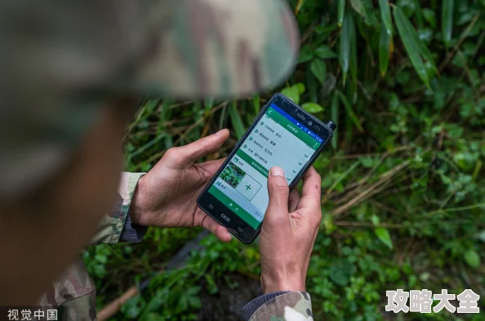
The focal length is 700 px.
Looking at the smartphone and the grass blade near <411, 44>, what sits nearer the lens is the smartphone.
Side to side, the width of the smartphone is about 0.08 m.
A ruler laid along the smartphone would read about 0.16 m.
